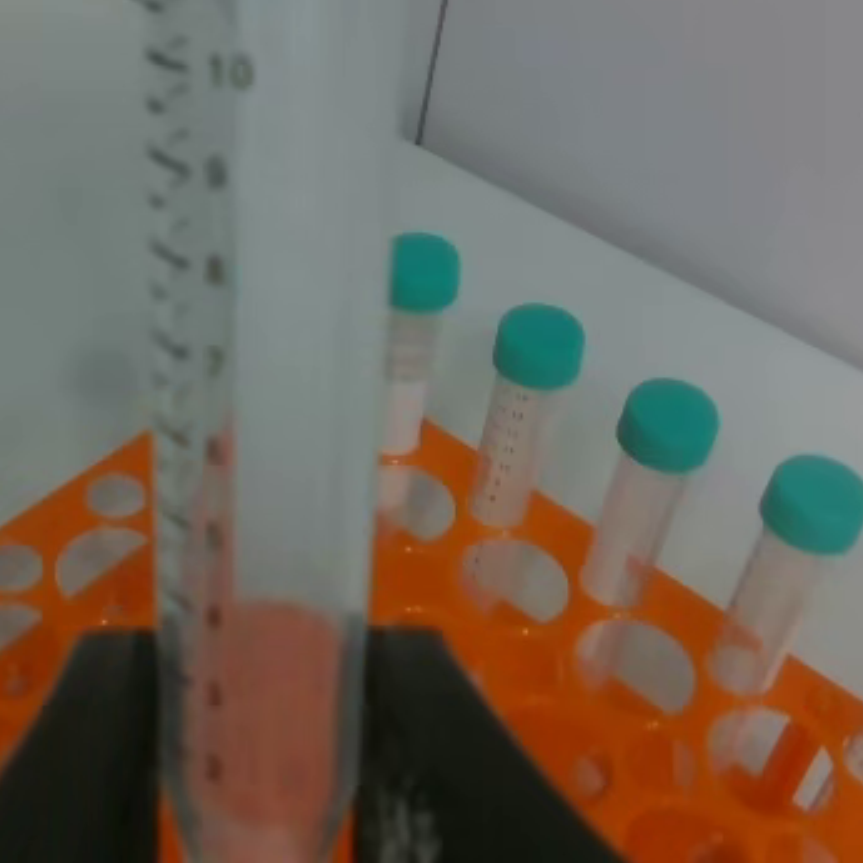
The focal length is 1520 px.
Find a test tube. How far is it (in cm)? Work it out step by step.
Position in the image: (816, 501)
Edges: (725, 685), (837, 461)
Size in the image = √((837 - 725)² + (685 - 461)²) = 250 px
Real size ≈ 6.1 cm
Distance from the camera = focal length · real size / size in the image = 1520 · 6.1 / 250 = 37.1 cm
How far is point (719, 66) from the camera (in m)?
0.532
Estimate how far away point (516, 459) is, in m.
0.412
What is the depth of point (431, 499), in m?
0.456
